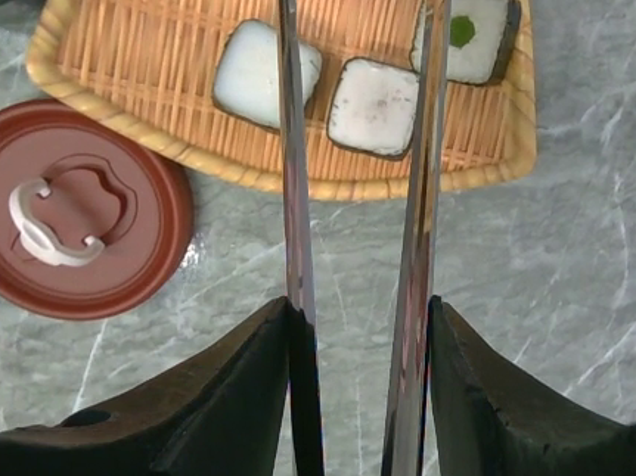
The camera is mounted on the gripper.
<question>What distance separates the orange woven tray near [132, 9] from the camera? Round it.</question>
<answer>Approximately 11 in.</answer>
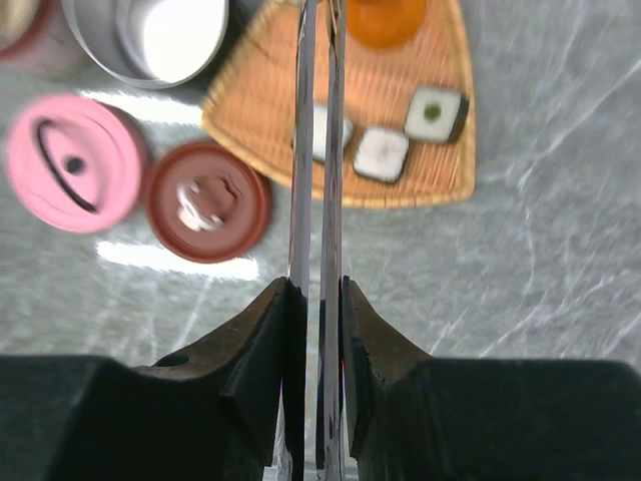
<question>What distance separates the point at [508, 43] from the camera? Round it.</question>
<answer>Approximately 13 in.</answer>
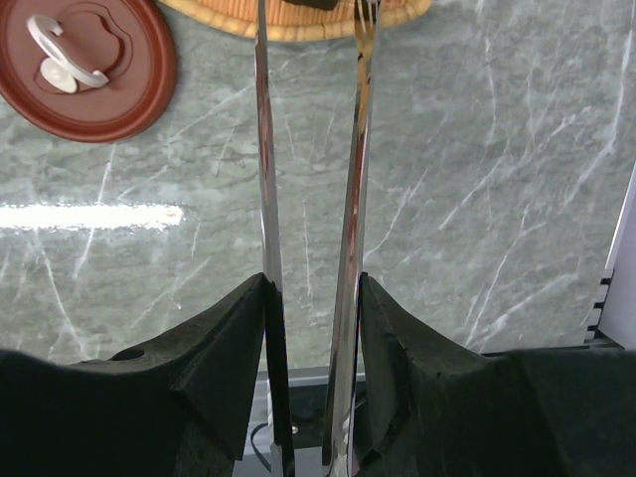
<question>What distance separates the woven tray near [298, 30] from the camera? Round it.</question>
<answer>Approximately 10 in.</answer>
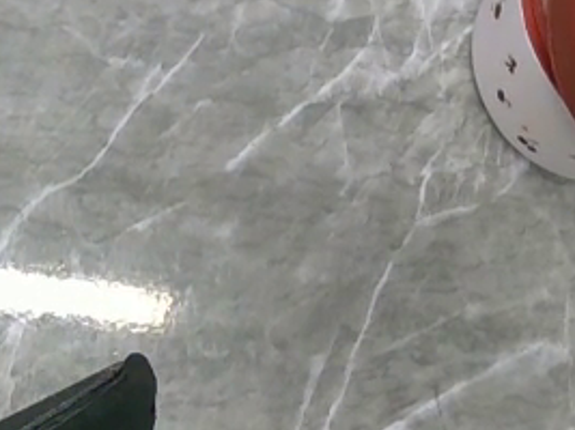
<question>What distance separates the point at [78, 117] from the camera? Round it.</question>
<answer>Approximately 14 in.</answer>
